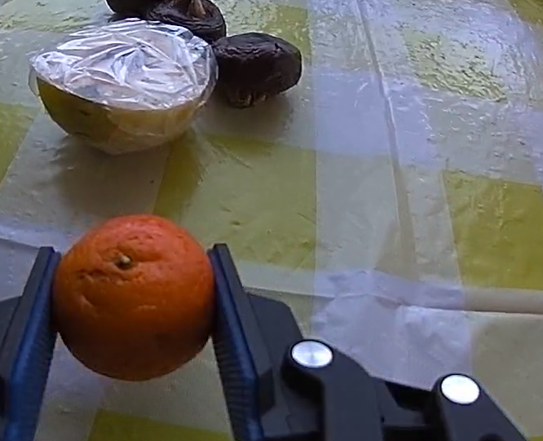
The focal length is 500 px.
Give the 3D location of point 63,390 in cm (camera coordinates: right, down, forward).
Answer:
(-5.5, 5.0, 12.7)

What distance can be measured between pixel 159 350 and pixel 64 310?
0.84 inches

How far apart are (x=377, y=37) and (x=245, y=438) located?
9.29 inches

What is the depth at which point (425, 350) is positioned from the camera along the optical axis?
0.16 metres

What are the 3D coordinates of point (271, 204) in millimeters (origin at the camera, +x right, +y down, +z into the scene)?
(0, -6, 181)

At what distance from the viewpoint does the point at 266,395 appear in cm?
8.1

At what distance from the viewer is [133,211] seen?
0.17 meters

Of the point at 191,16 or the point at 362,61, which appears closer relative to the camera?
the point at 191,16

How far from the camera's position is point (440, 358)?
0.509 ft

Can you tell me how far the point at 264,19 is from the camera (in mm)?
255

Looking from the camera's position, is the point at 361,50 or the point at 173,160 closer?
the point at 173,160

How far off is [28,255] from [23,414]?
89 millimetres

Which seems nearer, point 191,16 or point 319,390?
point 319,390

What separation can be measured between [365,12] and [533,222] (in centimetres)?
15.6

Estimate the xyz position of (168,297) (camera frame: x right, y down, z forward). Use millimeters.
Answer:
(-20, 16, 99)

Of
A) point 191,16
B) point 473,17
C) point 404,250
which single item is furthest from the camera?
point 473,17

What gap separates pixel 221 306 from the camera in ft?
0.34

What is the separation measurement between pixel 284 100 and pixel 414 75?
80 mm

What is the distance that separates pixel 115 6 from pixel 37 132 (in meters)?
0.09

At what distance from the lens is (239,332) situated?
94 mm

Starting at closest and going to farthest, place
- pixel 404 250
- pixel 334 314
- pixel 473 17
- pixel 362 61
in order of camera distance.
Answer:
pixel 334 314 → pixel 404 250 → pixel 362 61 → pixel 473 17

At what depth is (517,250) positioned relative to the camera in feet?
0.62

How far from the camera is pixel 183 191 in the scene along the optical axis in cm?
17.7
